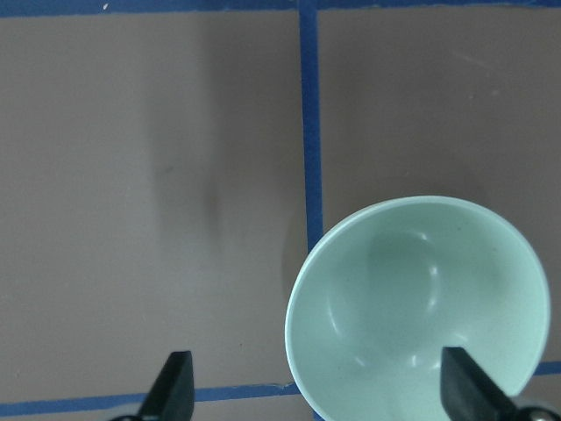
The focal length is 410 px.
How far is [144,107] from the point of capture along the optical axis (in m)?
0.219

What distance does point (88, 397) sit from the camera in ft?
0.865

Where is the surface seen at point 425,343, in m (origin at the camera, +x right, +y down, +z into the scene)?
(0.086, 0.083, 0.255)

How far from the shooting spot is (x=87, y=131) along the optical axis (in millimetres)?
224

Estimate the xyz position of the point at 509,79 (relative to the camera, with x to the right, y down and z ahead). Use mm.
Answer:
(122, -71, 224)

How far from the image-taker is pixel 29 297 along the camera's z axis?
0.807 feet

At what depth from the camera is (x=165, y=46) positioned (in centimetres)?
21.3

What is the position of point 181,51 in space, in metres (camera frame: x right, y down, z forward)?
(-0.055, -0.082, 0.213)

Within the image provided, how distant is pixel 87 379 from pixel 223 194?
0.150 metres

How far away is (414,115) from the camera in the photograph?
0.745 ft

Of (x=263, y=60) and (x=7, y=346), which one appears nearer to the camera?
(x=263, y=60)

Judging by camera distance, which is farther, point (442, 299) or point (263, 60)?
point (442, 299)

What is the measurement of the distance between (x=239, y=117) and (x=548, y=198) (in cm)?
18.8

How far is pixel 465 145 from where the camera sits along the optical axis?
0.232m

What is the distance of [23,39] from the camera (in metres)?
0.211

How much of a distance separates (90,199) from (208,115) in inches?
3.27

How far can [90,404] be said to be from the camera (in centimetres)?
26.5

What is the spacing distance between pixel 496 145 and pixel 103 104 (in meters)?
0.219

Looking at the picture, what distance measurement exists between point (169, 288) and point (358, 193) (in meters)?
0.127

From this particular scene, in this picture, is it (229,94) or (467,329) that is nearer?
(229,94)
